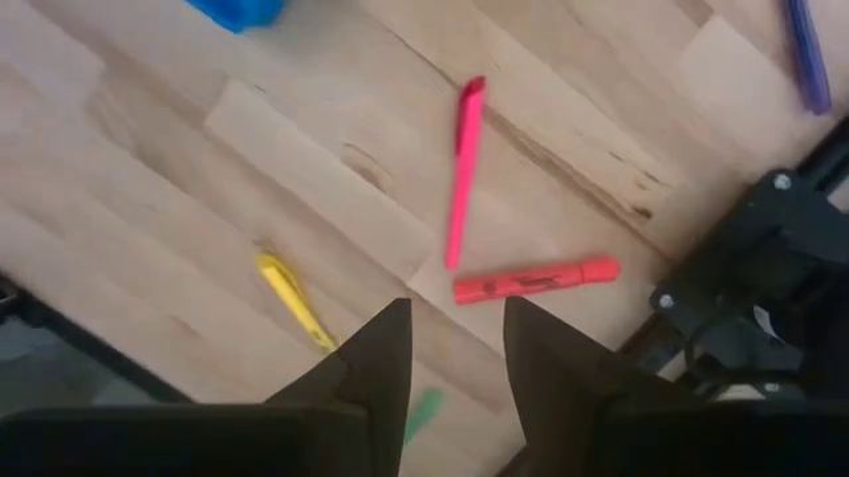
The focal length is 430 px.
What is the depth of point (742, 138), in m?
0.301
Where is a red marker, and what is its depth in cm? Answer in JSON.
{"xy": [537, 280], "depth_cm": 31.2}
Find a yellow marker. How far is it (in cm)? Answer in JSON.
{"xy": [293, 298], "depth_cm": 33.0}
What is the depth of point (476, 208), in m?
0.319
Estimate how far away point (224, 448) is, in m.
0.035
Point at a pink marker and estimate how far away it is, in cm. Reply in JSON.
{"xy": [462, 172], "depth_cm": 31.2}
